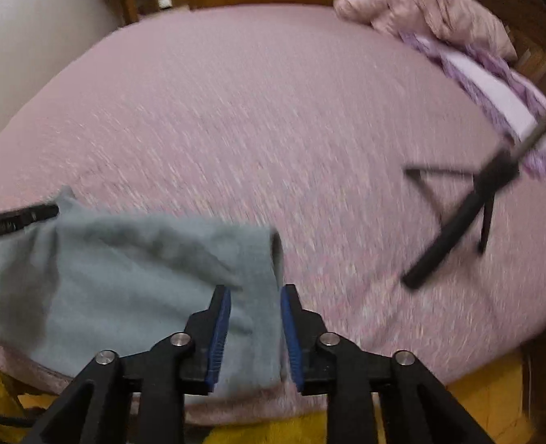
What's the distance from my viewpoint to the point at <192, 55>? Roughly 20.6 inches.
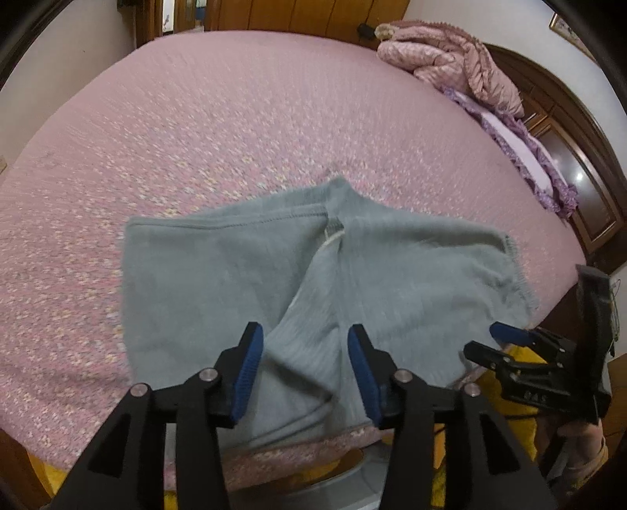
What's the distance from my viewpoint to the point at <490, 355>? Roughly 5.3 inches.
